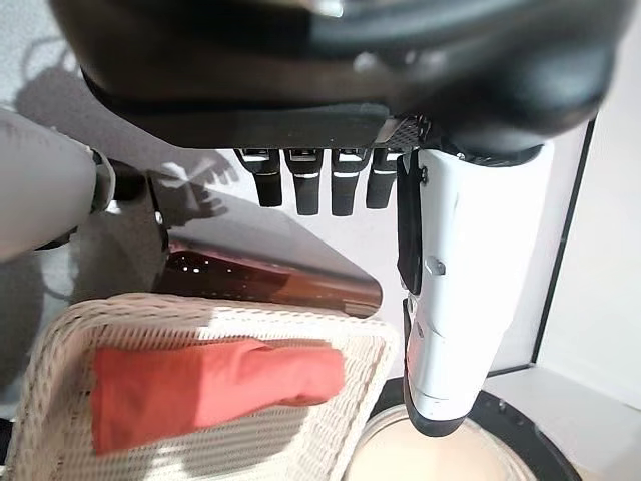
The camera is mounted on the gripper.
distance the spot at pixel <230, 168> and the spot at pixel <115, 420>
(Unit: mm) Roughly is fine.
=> 504
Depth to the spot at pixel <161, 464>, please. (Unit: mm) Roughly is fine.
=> 325
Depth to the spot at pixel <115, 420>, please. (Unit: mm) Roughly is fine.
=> 236
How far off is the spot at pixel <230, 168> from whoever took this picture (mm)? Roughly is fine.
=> 660
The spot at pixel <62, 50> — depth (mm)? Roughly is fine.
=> 484
